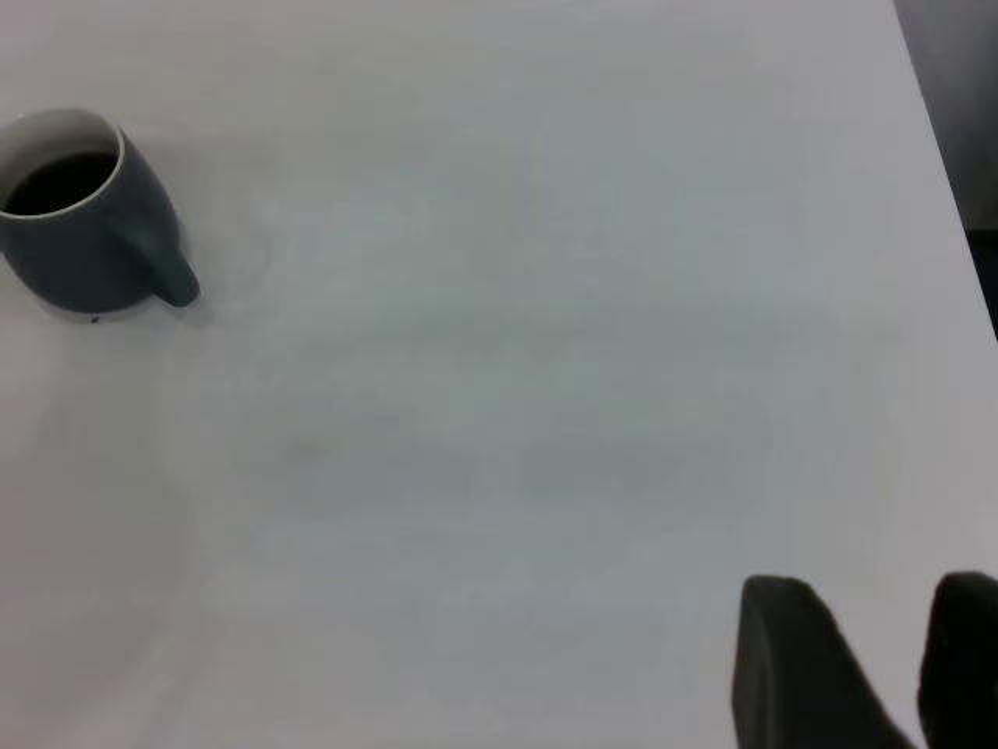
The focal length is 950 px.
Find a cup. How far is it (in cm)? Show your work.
Position in the image: (78, 236)
Edge pixels: (72, 110), (107, 312)
Span in the image = sqrt((107 - 72)**2 + (312 - 110)**2) = 205 px
True span ~ 11.2 cm
Depth = focal length * true span / span in the image = 950 * 11.2 / 205 = 51.9 cm
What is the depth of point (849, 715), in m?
0.091
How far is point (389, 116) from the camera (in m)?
0.638
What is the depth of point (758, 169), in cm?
62.0
